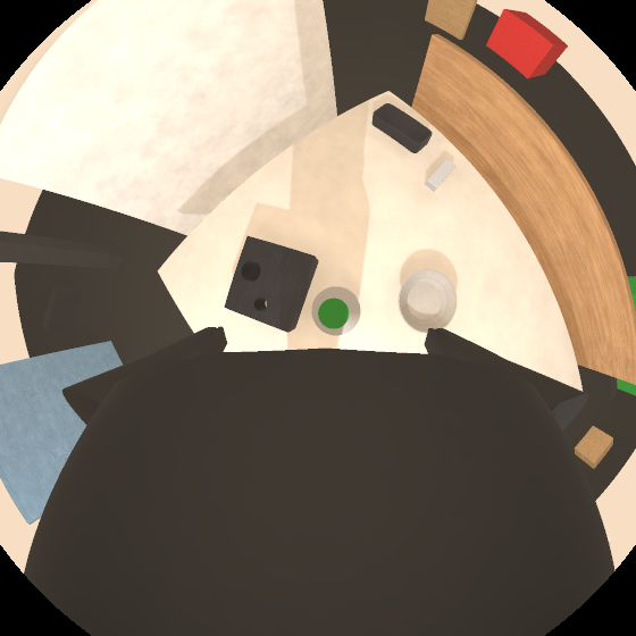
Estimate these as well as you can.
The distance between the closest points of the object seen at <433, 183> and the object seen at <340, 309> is 241 mm.
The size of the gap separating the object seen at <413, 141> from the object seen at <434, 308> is 227 mm.
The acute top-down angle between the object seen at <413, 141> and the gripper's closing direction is 43°.
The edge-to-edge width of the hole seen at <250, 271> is 32 mm.
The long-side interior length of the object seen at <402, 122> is 104 mm.
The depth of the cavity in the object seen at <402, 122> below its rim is 28 mm.
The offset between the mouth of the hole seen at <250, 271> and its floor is 33 mm.
